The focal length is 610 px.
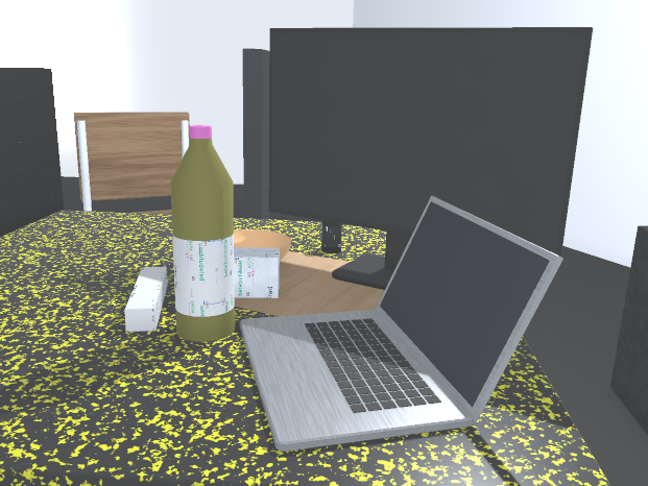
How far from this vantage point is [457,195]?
111.1 cm

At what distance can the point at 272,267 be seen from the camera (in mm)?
1069

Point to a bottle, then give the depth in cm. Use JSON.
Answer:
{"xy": [331, 237], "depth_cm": 135.4}

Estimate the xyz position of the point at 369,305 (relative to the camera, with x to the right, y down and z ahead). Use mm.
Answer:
(81, 109, 1066)

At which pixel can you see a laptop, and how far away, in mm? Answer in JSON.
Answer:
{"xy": [405, 341], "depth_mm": 893}

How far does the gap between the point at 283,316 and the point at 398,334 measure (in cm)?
18.7

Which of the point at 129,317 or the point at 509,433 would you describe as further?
the point at 129,317

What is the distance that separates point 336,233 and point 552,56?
0.581 meters

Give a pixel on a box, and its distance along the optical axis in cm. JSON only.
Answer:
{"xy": [256, 272], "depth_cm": 107.0}

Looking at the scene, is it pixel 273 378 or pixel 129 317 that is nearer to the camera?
pixel 273 378

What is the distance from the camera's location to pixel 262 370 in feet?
2.615

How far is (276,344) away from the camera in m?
0.874

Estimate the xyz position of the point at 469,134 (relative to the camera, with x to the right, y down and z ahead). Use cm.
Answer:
(25.8, -19.4, 107.5)

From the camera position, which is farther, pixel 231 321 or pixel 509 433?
pixel 231 321

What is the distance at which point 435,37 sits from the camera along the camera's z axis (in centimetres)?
106.8

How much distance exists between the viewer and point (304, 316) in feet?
3.207

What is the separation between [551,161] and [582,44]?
0.189 m

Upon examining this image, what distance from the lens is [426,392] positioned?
2.459ft

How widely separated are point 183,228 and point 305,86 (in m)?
0.493

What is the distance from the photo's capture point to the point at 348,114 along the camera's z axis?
1.189 metres
